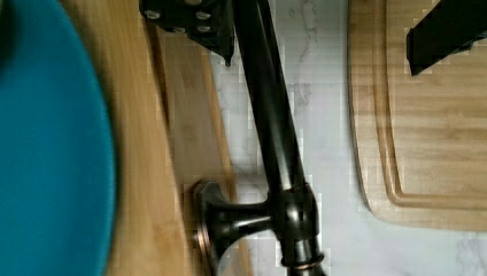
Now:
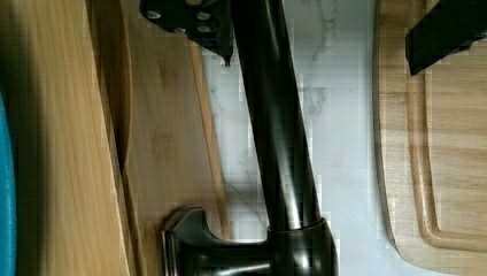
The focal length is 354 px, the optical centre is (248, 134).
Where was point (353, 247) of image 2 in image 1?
[336, 211]
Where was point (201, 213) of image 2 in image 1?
[216, 185]
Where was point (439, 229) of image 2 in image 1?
[402, 192]
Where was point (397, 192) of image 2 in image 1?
[369, 164]
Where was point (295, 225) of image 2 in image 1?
[287, 187]
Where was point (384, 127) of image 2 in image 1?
[357, 113]
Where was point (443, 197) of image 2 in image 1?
[405, 166]
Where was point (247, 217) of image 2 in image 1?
[250, 190]
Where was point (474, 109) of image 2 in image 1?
[426, 97]
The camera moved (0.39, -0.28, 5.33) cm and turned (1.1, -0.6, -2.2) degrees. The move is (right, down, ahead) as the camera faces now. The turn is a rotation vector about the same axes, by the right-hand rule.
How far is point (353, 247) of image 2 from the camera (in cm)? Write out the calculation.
In image 1: (336, 211)
Lens distortion: small
Corrected for the turn = (336, 211) rotated by (-1.1, 0.6, 2.2) degrees = (337, 222)
Shift in y = 222 − 247 = -25 px
Pixels from centre = 222 − 134 = 88 px
Depth = (focal length × move down − pixels from centre × move ahead) ÷ shift = (354 × (-0.28) − 88 × 5.33) ÷ (-25) = (-99.12 − 469.04) ÷ (-25) = -568.16 ÷ (-25) = 22.7 cm
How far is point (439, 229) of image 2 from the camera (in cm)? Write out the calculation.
In image 1: (402, 192)
Lens distortion: small
Corrected for the turn = (402, 192) rotated by (-1.1, 0.6, 2.2) degrees = (404, 205)
Shift in x = 404 − 439 = -35 px
Pixels from centre = 404 − 248 = 156 px
Depth = (focal length × move right − pixels from centre × move ahead) ÷ shift = (354 × 0.39 − 156 × 5.33) ÷ (-35) = (138.06 − 831.48) ÷ (-35) = -693.42 ÷ (-35) = 19.8 cm
